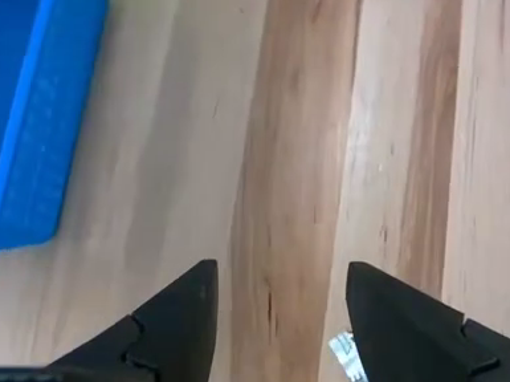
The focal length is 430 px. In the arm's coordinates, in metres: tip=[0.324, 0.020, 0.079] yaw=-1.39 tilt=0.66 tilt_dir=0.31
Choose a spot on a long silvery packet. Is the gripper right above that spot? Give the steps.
Long silvery packet: pixel (341, 344)
Going straight down, the gripper lands at: (287, 311)
Error right in the image ≈ 0.020 m
Error up in the image ≈ -0.012 m
Image right, in the arm's axes = (cos(yaw), sin(yaw)) = (cos(-1.39), sin(-1.39)) = (0.180, -0.984)
Image up, in the arm's axes = (-sin(yaw), cos(yaw)) = (0.984, 0.180)
Move = error right × image right + error up × image up = 0.020 × (0.180, -0.984) + (-0.012) × (0.984, 0.180) = (-0.008, -0.022) m
Target = tip + move = (0.324, 0.020) + (-0.008, -0.022) = (0.316, -0.002) m
Distance to move = √((-0.008)² + (-0.022)²) = 0.023 m
Lined up (within 0.02 m)? 0.023 ≥ 0.02, so no
